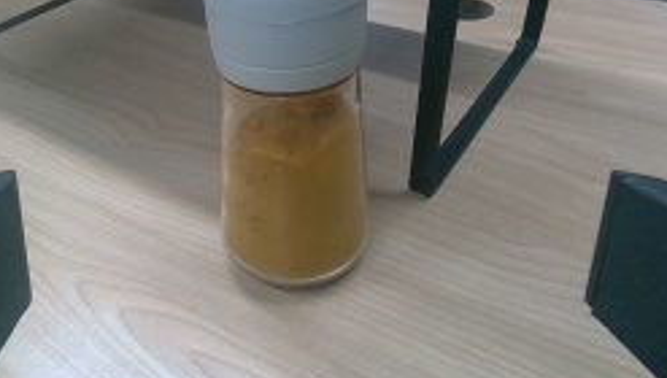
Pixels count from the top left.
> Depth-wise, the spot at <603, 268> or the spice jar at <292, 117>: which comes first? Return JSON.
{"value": "spot at <603, 268>"}
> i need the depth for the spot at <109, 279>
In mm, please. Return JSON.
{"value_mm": 288}
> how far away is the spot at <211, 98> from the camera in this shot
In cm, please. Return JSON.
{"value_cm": 42.6}
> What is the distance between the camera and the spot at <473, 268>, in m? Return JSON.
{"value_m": 0.303}
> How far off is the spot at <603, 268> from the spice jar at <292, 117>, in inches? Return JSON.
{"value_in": 5.9}
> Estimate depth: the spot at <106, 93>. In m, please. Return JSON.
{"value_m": 0.431}
